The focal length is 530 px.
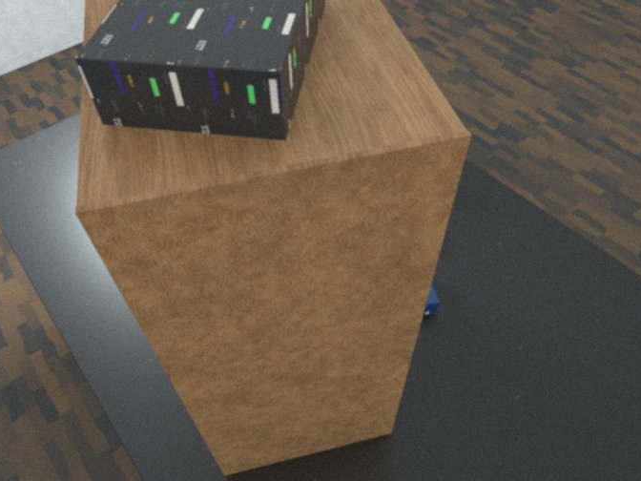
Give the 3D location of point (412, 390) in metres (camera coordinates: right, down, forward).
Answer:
(0.176, 0.289, 1.029)

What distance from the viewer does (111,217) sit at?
1.295 feet

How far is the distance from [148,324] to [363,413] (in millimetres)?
467

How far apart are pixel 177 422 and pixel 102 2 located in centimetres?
73.6

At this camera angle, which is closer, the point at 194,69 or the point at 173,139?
the point at 194,69

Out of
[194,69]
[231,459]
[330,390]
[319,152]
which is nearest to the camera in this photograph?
[194,69]

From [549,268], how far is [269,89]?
993 mm

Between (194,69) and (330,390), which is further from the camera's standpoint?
(330,390)

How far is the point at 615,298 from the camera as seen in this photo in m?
1.152

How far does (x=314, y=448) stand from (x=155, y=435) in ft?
0.978

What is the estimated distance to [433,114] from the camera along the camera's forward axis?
44.5 cm

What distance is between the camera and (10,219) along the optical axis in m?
1.315

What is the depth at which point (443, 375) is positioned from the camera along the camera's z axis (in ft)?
3.438

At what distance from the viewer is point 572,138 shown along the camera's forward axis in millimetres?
2629

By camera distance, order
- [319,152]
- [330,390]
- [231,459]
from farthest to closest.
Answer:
[231,459] > [330,390] > [319,152]

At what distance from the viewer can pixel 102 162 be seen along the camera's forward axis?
1.365 ft

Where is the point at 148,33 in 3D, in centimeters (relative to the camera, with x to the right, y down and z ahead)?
(-13.5, -16.2, 41.2)

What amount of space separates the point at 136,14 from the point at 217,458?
27.11 inches

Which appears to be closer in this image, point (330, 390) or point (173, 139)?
point (173, 139)

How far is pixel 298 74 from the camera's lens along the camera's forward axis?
1.468 ft

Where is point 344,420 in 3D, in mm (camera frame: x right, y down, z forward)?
(39, 292, 866)

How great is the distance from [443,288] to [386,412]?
372 millimetres

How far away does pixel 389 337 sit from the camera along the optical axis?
26.43 inches
